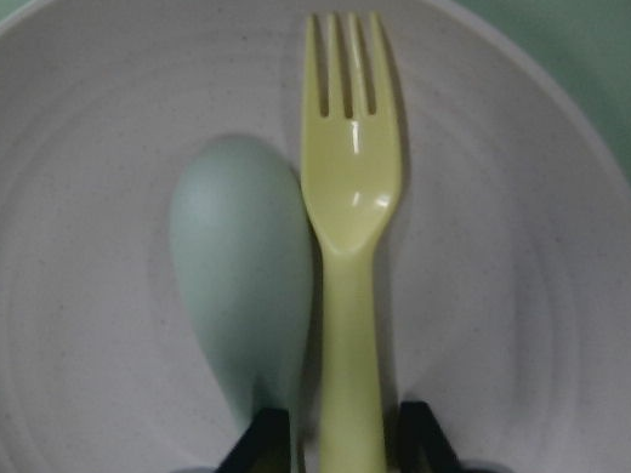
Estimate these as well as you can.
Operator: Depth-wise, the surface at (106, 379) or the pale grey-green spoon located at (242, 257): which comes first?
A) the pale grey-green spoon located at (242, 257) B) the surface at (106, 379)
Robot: A
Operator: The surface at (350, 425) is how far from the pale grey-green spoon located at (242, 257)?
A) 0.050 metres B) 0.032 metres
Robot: A
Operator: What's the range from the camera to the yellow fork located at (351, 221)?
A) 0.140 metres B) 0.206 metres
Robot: A
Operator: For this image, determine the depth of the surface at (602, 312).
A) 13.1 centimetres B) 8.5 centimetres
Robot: A
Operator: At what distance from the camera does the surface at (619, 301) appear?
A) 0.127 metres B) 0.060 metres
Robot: A
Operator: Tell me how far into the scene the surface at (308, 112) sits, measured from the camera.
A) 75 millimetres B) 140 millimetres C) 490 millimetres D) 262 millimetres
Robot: B
